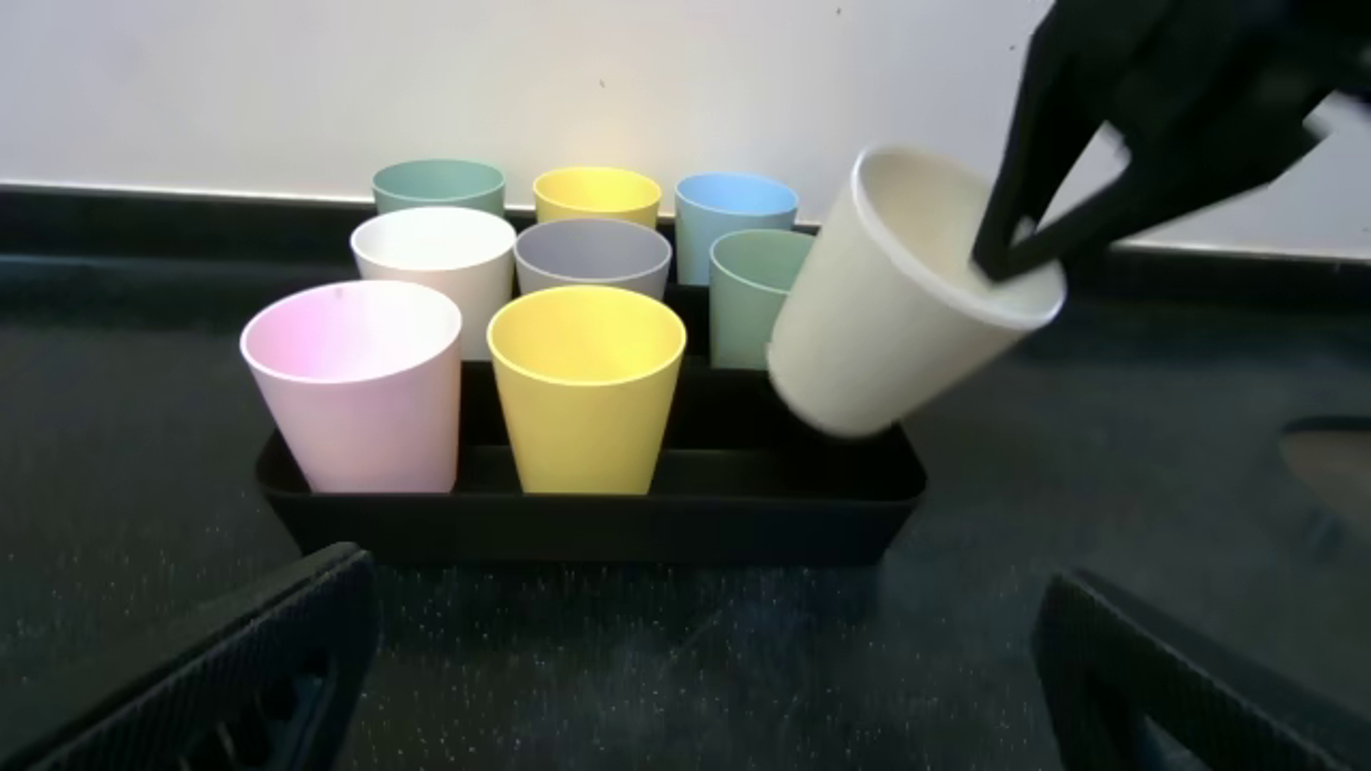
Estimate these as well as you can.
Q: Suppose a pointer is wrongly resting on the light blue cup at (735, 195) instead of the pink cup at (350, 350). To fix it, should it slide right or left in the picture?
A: left
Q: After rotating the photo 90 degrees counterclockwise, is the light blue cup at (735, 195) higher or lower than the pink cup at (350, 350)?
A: higher
